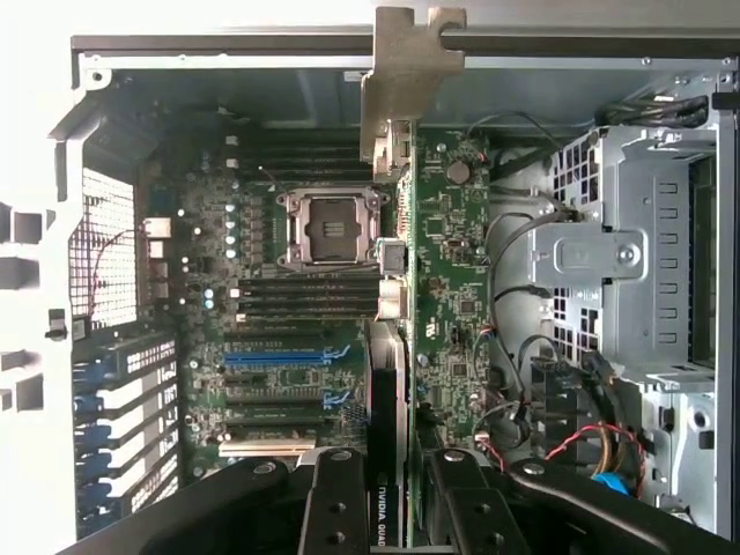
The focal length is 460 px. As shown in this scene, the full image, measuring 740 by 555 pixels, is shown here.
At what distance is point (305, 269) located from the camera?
41.4 cm

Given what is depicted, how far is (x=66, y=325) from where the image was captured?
0.869ft

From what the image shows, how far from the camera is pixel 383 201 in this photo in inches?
16.31

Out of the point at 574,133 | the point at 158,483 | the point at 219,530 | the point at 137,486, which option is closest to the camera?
the point at 219,530

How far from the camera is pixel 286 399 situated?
41.8 cm

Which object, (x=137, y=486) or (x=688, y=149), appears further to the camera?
(x=137, y=486)

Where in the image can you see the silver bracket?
(411, 81)

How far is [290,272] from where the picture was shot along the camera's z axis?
41.4 cm

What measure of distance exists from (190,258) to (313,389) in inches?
6.44

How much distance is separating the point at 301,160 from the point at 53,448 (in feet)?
0.932

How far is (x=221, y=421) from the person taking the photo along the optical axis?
0.418 meters

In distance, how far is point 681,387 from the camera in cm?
28.8

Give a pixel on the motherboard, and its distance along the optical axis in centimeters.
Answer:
(451, 266), 42.0 centimeters

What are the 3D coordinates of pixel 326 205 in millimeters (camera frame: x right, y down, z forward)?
(-38, -70, 413)

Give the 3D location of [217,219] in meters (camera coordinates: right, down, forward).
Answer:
(-0.137, -0.058, 0.413)

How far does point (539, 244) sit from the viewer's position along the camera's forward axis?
340 mm

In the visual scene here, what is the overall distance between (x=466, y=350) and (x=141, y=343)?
27.5 cm

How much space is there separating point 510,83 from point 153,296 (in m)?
0.335

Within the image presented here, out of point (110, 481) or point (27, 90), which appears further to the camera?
point (110, 481)
